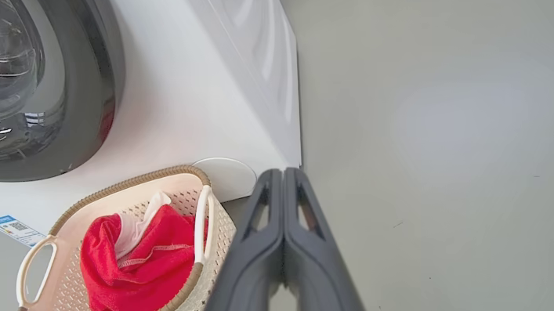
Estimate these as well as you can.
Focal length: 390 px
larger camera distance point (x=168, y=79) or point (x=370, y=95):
point (x=370, y=95)
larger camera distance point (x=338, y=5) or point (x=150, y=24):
point (x=338, y=5)
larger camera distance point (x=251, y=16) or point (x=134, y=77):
point (x=251, y=16)
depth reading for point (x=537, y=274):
45.5 centimeters
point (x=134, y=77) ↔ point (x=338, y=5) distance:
70.4 centimeters
